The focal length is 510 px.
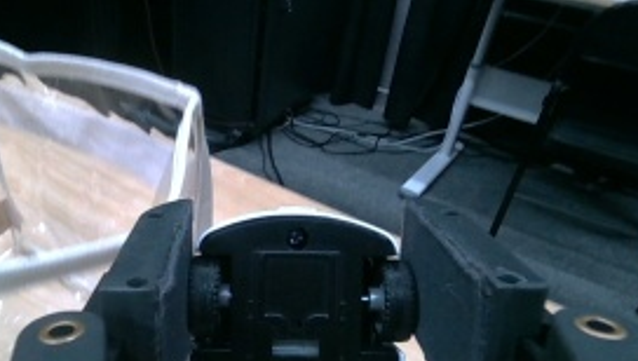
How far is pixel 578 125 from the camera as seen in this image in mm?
1401

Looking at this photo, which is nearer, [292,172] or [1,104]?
[1,104]

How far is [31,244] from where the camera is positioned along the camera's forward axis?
386 millimetres

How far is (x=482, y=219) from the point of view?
1.649m

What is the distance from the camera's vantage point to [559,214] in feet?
5.718

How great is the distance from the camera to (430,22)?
1.913m

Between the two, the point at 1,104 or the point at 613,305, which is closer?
the point at 1,104

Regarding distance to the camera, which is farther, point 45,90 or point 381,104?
point 381,104

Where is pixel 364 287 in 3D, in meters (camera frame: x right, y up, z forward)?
(0.008, -0.020, 0.096)

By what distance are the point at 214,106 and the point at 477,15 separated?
37.74 inches

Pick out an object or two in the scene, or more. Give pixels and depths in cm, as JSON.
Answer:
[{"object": "small toy car", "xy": [296, 352], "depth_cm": 9.1}]

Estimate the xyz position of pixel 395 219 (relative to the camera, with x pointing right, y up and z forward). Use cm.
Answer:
(22.6, -11.9, 159.1)

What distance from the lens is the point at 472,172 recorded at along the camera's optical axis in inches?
74.75

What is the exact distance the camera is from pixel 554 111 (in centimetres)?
138.0

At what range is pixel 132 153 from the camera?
0.897 feet

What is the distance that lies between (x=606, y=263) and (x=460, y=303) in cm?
168.6

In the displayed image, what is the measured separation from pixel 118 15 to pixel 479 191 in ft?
4.263

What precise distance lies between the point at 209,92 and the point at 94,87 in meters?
1.480
